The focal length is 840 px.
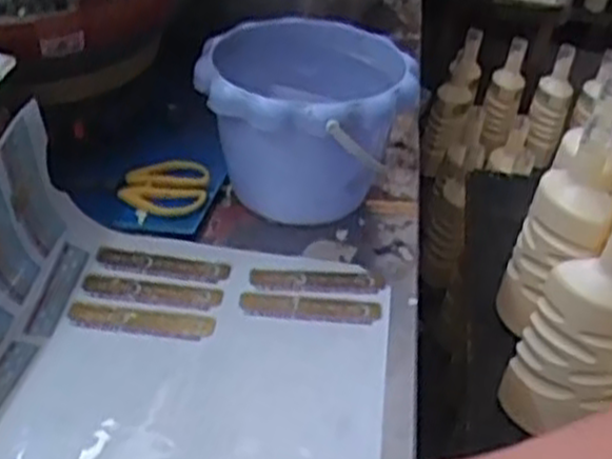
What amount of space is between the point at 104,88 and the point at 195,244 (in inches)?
5.75

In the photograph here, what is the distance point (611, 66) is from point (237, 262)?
1971 mm

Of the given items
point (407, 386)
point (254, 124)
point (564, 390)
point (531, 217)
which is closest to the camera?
point (407, 386)

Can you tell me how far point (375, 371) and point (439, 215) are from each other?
1043 mm

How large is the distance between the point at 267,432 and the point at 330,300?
0.396 feet

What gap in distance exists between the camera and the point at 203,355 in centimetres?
51.5

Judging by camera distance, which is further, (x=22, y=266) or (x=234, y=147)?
(x=234, y=147)

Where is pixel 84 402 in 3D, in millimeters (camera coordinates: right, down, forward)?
(-125, 98, 474)

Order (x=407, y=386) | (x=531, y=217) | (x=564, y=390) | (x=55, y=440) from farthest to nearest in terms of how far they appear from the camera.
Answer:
(x=531, y=217)
(x=564, y=390)
(x=407, y=386)
(x=55, y=440)

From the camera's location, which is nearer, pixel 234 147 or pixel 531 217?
pixel 234 147

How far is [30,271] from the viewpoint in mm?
549

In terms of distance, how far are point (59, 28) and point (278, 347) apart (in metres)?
0.246

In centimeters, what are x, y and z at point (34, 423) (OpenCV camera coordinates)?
(-14.9, 10.6, 45.9)

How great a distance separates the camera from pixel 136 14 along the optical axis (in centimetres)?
59.1

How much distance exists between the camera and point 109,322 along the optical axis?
0.533 meters

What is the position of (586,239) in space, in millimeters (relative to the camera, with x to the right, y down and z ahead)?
(286, 10, 862)

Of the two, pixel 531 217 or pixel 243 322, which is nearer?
pixel 243 322

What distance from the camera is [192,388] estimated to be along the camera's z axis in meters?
0.486

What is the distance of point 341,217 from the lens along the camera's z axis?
62.0 cm

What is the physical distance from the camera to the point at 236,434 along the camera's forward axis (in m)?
0.467

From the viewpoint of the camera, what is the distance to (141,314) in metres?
0.543

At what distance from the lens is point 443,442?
130.6cm

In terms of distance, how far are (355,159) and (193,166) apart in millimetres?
141
